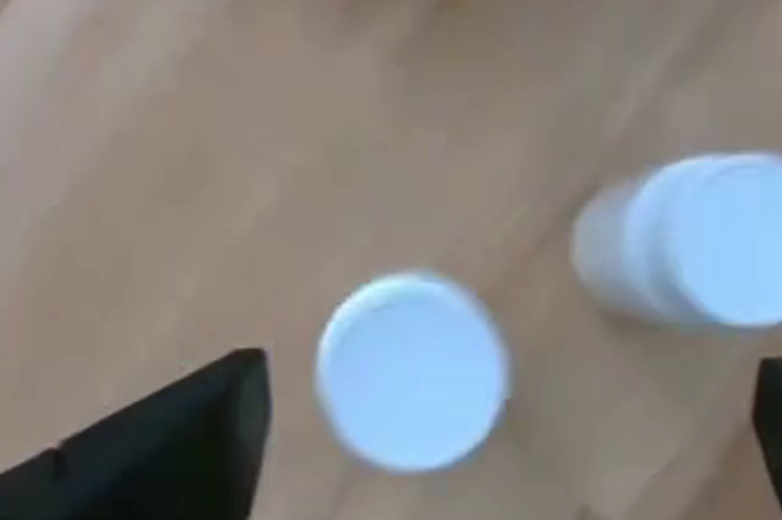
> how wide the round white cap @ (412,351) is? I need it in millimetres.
Looks like 36 millimetres.
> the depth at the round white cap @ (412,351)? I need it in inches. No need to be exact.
Maybe 6 inches.
